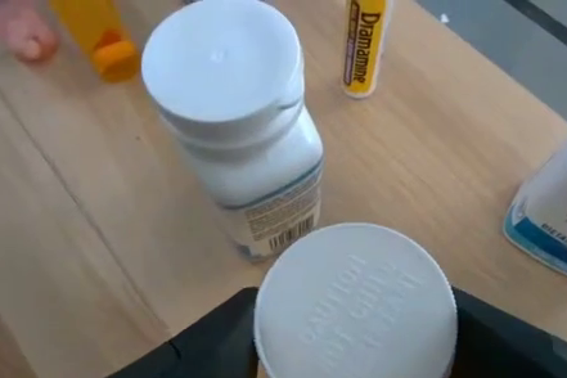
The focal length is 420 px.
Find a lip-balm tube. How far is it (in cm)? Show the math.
Pixel: (364, 48)
Edges: (346, 47), (382, 50)
Span in pixels = √((382 - 346)² + (50 - 47)²) = 36 px
True span ≈ 1.5 cm
Distance from the camera = focal length · true span / span in pixels = 420 · 1.5 / 36 = 17.5 cm
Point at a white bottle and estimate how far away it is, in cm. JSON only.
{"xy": [237, 122], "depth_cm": 9.6}
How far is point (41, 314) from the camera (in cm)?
30.5
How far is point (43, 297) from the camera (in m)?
0.31
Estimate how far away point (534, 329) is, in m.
0.08
